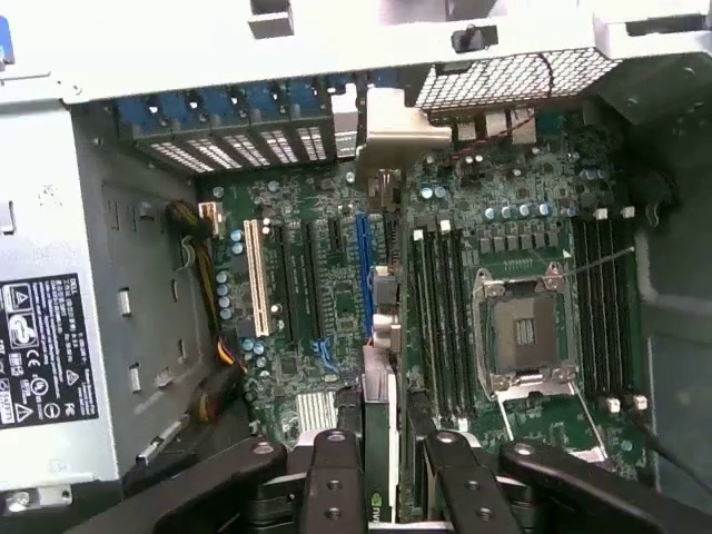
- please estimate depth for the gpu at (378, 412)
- The range from the camera to the gpu at (378, 412) is 5.4 inches.
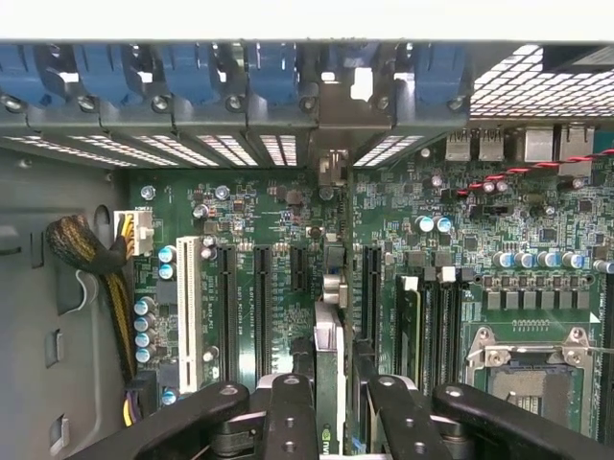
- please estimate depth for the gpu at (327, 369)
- The range from the camera to the gpu at (327, 369) is 5.3 inches.
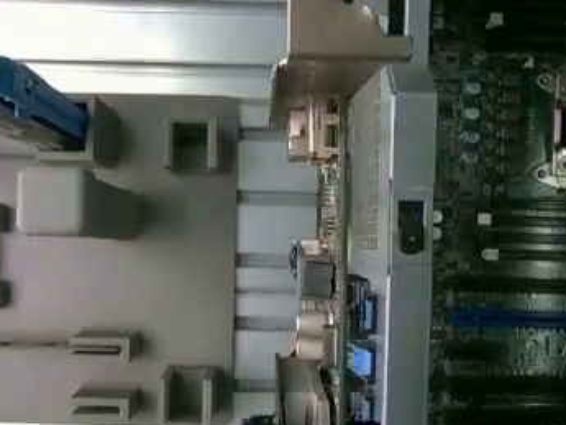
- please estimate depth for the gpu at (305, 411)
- The range from the camera to the gpu at (305, 411) is 5.6 inches.
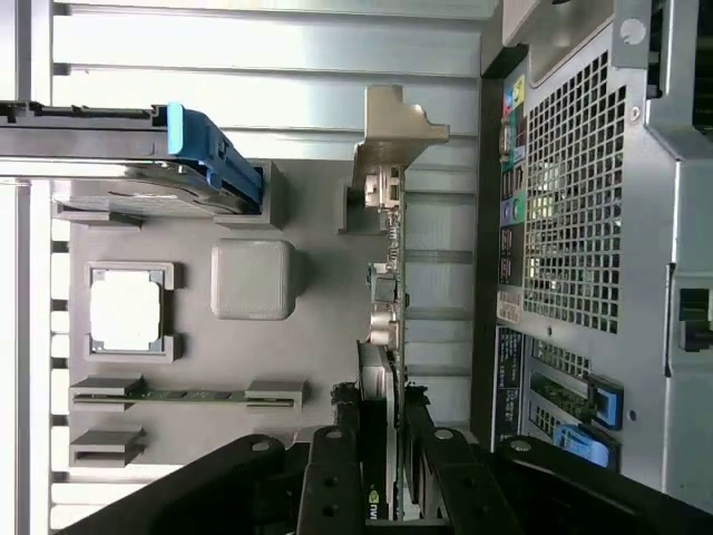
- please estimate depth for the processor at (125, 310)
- The range from the camera to the processor at (125, 310) is 10.9 inches.
